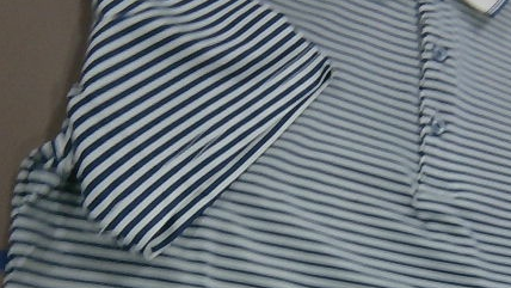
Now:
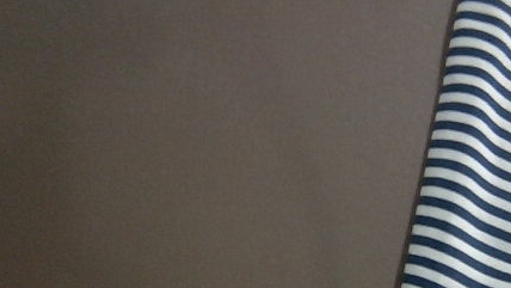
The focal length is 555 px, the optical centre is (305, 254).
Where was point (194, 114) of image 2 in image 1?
out of view
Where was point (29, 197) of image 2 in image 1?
out of view
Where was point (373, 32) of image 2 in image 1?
out of view
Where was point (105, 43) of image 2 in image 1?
out of view
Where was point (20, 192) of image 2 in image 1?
out of view
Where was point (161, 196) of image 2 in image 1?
out of view
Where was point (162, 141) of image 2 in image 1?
out of view
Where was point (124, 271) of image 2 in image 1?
out of view
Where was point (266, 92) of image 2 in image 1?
out of view
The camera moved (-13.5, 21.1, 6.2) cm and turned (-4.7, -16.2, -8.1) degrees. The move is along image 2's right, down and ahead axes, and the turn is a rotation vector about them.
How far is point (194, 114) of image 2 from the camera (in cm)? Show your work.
Match in image 1: out of view, so can't triangulate
Depth by eye ~ 17.5 cm
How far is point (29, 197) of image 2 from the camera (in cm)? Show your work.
Match in image 1: out of view, so can't triangulate
Depth by eye ~ 16.8 cm
